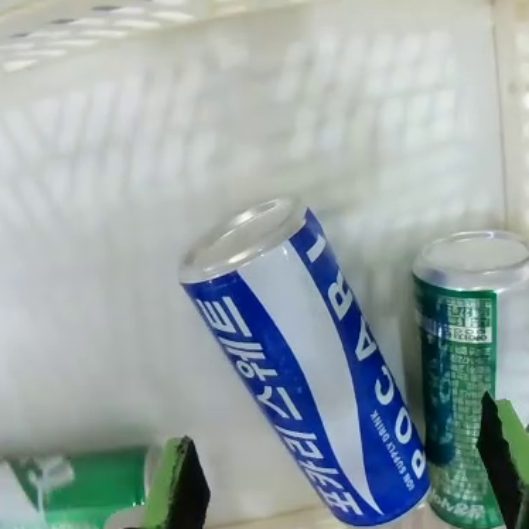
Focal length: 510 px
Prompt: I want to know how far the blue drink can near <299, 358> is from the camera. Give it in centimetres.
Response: 16.4 cm or so.

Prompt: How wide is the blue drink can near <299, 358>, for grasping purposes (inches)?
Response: Somewhere near 1.8 in.

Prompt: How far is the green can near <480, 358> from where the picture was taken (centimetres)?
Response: Maybe 18.3 cm.

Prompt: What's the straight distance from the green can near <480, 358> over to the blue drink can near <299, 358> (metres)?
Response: My estimate is 0.068 m.

